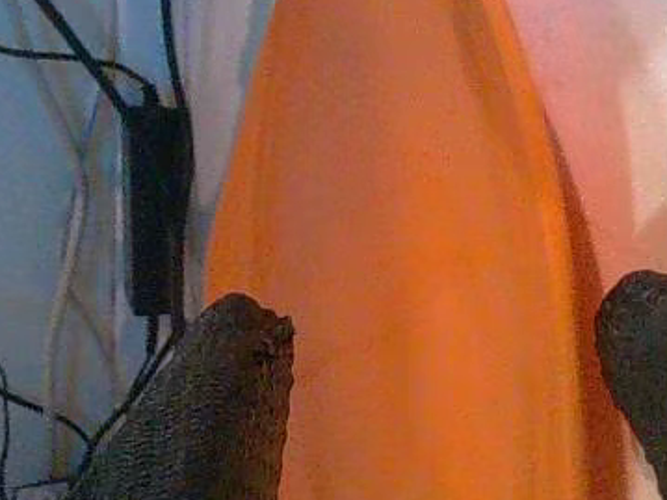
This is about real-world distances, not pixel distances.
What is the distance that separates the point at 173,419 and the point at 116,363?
520 mm

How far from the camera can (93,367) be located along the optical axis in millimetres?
565

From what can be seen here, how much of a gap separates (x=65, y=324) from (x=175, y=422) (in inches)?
19.98

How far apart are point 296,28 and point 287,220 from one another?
0.221ft

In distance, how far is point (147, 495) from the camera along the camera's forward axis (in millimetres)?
66

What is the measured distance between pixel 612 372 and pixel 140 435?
62 millimetres

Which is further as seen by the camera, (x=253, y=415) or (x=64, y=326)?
(x=64, y=326)

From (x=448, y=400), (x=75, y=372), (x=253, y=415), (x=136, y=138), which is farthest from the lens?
(x=75, y=372)

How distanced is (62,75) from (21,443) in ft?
0.883

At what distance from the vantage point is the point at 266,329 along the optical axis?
0.313 feet

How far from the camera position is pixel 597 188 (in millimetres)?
118

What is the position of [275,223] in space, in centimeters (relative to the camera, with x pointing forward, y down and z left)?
(28.1, -0.9, 2.1)

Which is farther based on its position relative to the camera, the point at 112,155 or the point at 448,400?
the point at 112,155

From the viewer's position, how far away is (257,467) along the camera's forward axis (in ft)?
0.269

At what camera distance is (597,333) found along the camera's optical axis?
0.104 meters

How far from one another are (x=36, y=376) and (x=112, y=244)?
0.111 m

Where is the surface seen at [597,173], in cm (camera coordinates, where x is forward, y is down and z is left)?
(11.8, -1.2, -4.2)

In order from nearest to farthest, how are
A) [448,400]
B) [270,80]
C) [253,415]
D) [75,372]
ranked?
[253,415], [448,400], [270,80], [75,372]

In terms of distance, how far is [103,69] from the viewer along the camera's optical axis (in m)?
0.493

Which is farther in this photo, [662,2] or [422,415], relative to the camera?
[422,415]

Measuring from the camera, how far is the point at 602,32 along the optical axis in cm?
11.8

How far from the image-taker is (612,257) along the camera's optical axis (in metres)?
0.115

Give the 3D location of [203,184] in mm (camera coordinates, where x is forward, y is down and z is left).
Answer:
(434, -35, 72)
